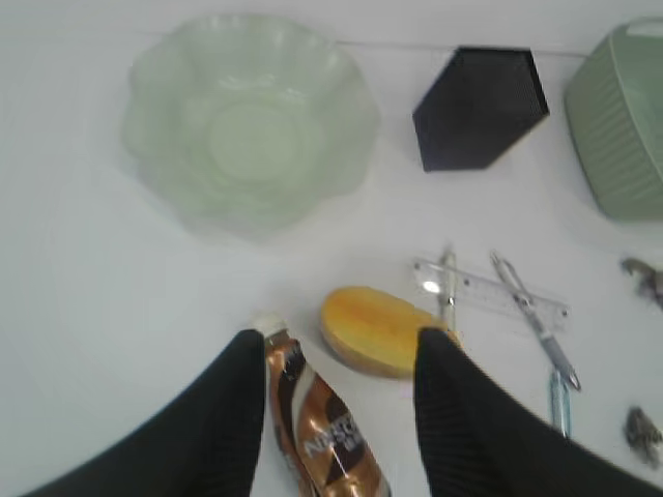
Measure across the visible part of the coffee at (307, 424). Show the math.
Actual size ~ 5.4 cm
Opposite edges: (276, 440), (346, 406)
Size in the image = sqrt((346 - 276)**2 + (440 - 406)**2) = 78 px
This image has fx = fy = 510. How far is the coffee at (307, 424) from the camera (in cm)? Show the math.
Depth = focal length * actual size / size in the image = 510 * 5.4 / 78 = 35.3 cm
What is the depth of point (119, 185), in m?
0.44
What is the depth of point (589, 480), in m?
0.06
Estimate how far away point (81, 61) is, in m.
0.47
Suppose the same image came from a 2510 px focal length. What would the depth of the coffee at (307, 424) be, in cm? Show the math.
Depth = focal length * actual size / size in the image = 2510 * 5.4 / 78 = 173.8 cm
